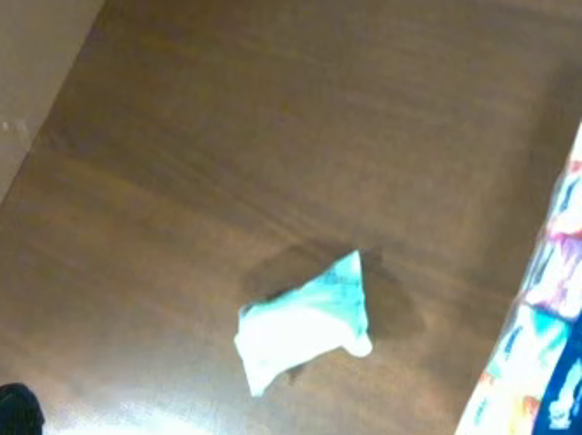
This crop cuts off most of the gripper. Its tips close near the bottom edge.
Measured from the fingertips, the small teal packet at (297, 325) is 352mm away.
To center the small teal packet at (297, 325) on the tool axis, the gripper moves 48mm left and 199mm down.
